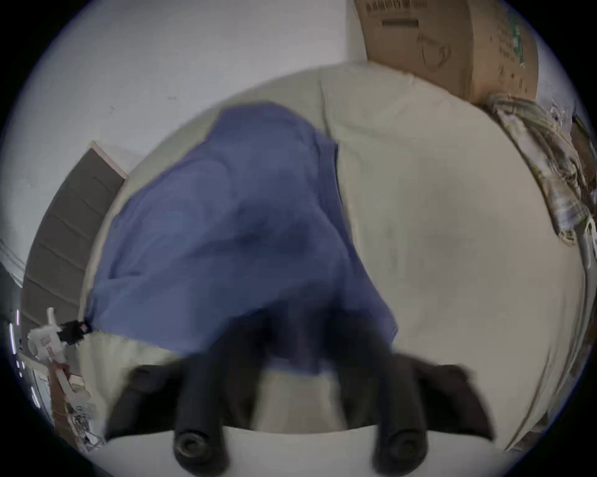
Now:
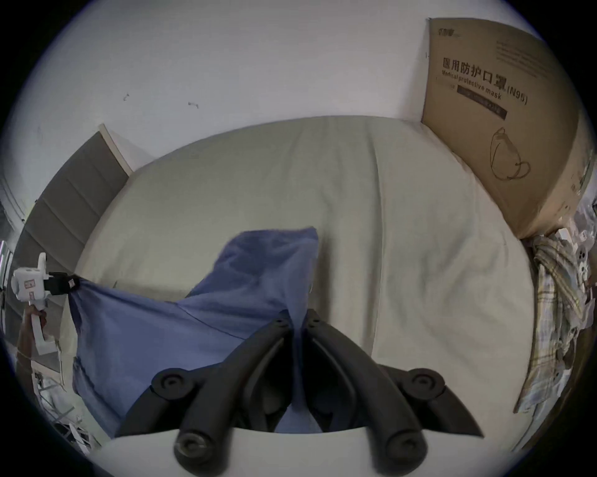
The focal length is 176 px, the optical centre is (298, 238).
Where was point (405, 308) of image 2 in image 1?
[353, 126]
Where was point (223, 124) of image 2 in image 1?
[199, 107]
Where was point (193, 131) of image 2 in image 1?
[175, 121]
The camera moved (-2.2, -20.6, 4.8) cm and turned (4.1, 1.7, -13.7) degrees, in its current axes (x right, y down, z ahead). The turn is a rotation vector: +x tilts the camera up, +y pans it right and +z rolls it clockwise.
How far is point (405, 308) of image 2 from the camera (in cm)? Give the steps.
In image 1: (353, 126)
Lens distortion: too large to triangulate
Depth by eye: about 17.5 cm
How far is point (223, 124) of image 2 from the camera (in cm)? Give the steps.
In image 1: (199, 107)
Lens distortion: too large to triangulate
Depth by eye: about 58.1 cm
